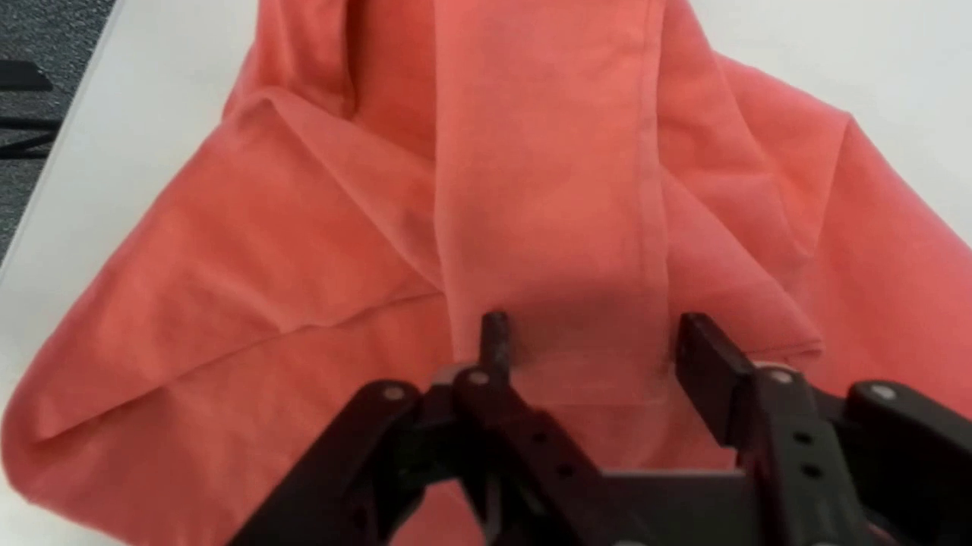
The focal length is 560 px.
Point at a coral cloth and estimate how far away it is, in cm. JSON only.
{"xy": [474, 156], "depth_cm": 15.6}
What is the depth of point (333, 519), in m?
0.084
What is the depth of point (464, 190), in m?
0.159
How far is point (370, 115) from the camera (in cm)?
18.8
